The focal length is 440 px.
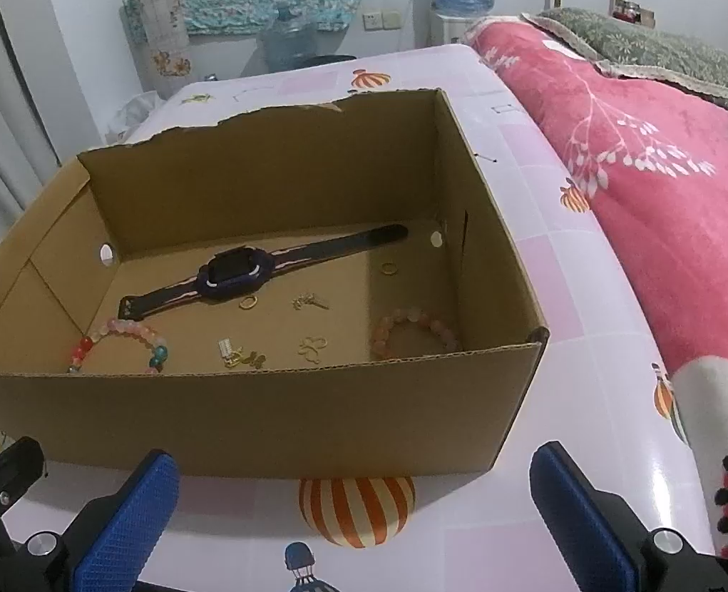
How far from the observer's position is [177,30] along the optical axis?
1.57 m

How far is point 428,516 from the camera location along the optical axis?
19.7 centimetres

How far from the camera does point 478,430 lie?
17.0 cm

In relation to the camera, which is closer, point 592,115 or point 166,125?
point 592,115

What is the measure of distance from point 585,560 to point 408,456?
124mm

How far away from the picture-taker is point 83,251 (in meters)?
0.32

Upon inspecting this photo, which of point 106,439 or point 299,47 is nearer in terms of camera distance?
point 106,439

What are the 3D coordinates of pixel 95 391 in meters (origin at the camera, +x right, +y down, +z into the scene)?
(-0.108, 0.037, 0.150)

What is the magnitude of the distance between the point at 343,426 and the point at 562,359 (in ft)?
0.49

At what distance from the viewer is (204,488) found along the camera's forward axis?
21.6cm

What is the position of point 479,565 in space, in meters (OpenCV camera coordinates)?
(0.057, 0.127, 0.176)

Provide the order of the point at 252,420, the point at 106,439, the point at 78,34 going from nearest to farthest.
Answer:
1. the point at 252,420
2. the point at 106,439
3. the point at 78,34

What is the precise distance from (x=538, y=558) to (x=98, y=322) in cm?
36.4

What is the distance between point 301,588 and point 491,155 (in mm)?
394

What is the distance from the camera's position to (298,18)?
1.66 meters

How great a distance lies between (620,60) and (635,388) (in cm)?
59.4

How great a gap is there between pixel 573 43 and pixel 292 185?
0.60m

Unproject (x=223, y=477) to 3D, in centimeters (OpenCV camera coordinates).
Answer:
(-7.8, 10.0, 22.0)

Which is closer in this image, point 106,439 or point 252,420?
point 252,420

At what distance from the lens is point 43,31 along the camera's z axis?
3.663ft

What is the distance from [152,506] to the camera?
0.274ft

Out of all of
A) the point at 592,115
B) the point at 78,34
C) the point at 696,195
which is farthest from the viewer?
the point at 78,34

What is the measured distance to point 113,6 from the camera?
1.43 meters
